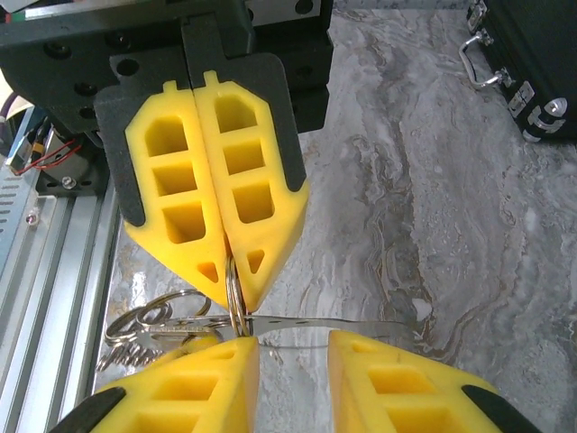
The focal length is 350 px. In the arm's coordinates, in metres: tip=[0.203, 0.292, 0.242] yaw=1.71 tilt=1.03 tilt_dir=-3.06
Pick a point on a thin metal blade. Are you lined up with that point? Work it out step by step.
Thin metal blade: pixel (324, 321)
Going straight down, the gripper lands at: (269, 415)
Gap right in the picture ≈ 0.049 m
Gap up in the picture ≈ 0.074 m
Picture right, in the arm's axes = (cos(yaw), sin(yaw)) = (cos(1.71), sin(1.71)) = (-0.139, 0.990)
Picture up, in the arm's axes = (-sin(yaw), cos(yaw)) = (-0.990, -0.139)
Move = gap right · picture right + gap up · picture up = 0.049 · (-0.139, 0.990) + 0.074 · (-0.990, -0.139) = (-0.080, 0.038) m
Target = tip + move = (0.203, 0.292) + (-0.080, 0.038) = (0.123, 0.330) m
Distance to move = √((-0.080)² + 0.038²) = 0.089 m
Lined up (within 0.02 m)? 0.089 ≥ 0.02, so no
